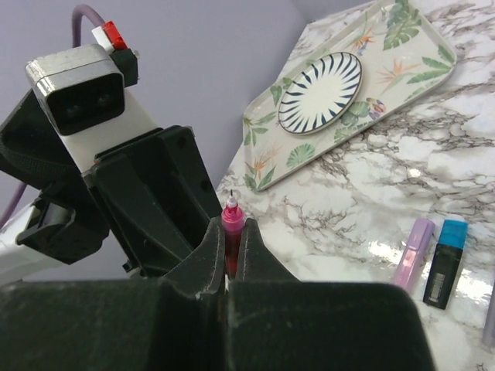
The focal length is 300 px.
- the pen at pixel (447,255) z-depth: 35.3 centimeters.
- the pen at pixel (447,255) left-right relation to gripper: Right.
